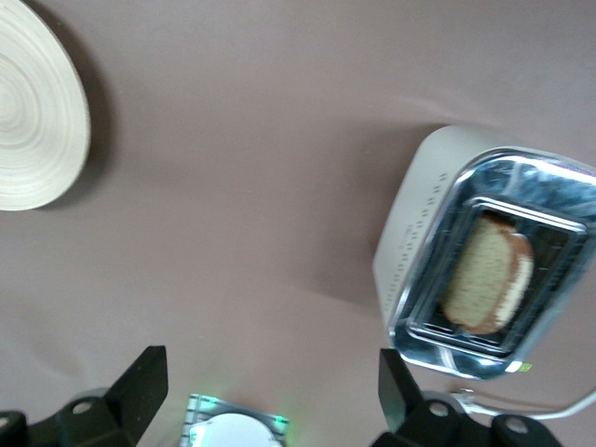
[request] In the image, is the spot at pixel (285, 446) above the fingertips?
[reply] no
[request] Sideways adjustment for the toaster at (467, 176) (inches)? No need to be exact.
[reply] 6 in right
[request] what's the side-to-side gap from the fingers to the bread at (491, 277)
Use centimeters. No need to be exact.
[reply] 18 cm right
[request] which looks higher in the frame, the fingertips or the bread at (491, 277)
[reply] the bread at (491, 277)
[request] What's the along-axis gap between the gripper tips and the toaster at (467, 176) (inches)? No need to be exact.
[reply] 6 in
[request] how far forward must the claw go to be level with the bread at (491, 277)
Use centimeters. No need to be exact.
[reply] 16 cm
